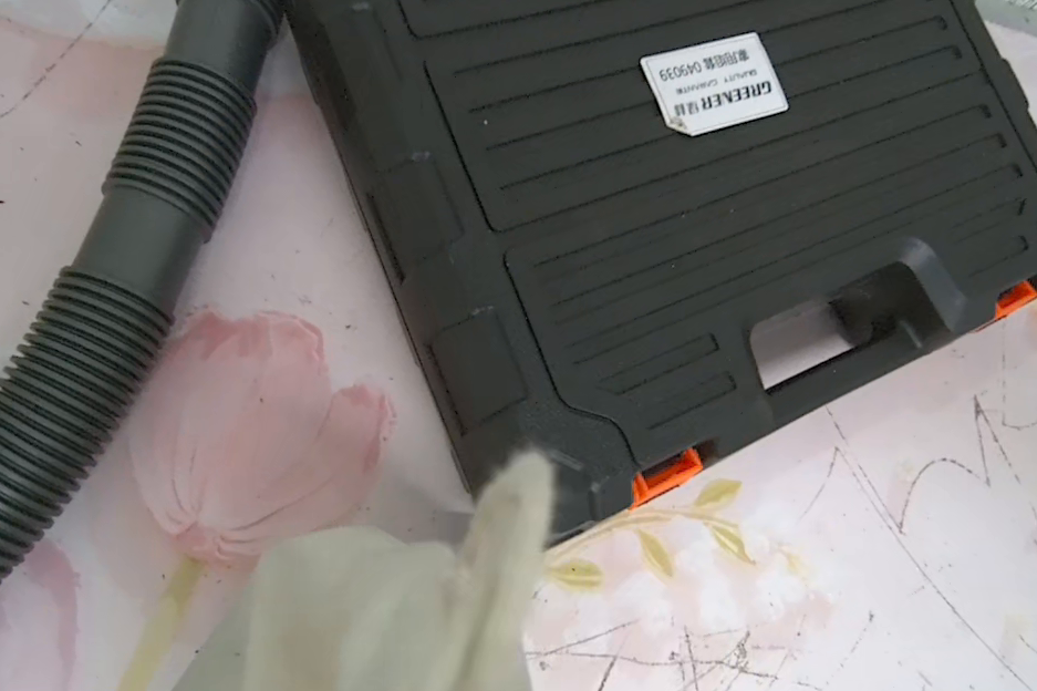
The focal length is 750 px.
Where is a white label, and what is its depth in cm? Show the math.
Position in the image: (716, 85)
Opposite edges: (703, 43), (726, 126)
Apparent size = sqrt((726 - 703)^2 + (126 - 43)^2) = 86 px
True size: about 4.1 cm
Distance = focal length * true size / apparent size = 750 * 4.1 / 86 = 35.8 cm
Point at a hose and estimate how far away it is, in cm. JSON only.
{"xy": [82, 352], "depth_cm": 28.9}
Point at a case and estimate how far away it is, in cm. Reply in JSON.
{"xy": [591, 246], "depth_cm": 31.8}
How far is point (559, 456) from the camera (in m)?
0.292
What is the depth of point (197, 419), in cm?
33.2
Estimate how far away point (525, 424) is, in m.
0.291
